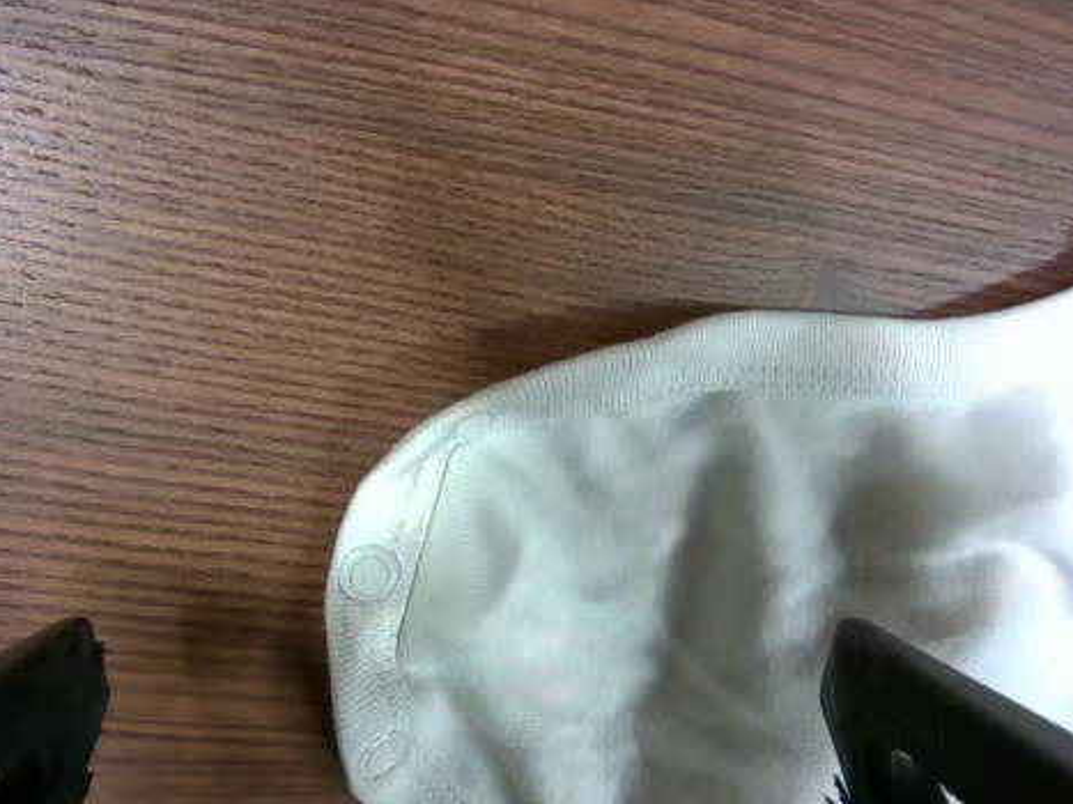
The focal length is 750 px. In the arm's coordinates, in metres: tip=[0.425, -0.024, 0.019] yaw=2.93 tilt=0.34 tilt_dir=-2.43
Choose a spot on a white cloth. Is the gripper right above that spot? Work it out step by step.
White cloth: pixel (773, 472)
Spot straight below the gripper: (429, 567)
Error right in the picture ≈ 0.064 m
Error up in the picture ≈ 0.012 m
Picture right, in the arm's axes = (cos(yaw), sin(yaw)) = (cos(2.93), sin(2.93)) = (-0.978, 0.210)
Picture up, in the arm's axes = (-sin(yaw), cos(yaw)) = (-0.210, -0.978)
Move = error right · picture right + error up · picture up = 0.064 · (-0.978, 0.210) + 0.012 · (-0.210, -0.978) = (-0.065, 0.002) m
New position = tip + move = (0.425, -0.024) + (-0.065, 0.002) = (0.360, -0.022) m
Distance to move = √((-0.065)² + 0.002²) = 0.065 m
Lined up (within 0.02 m)? 0.065 ≥ 0.02, so no
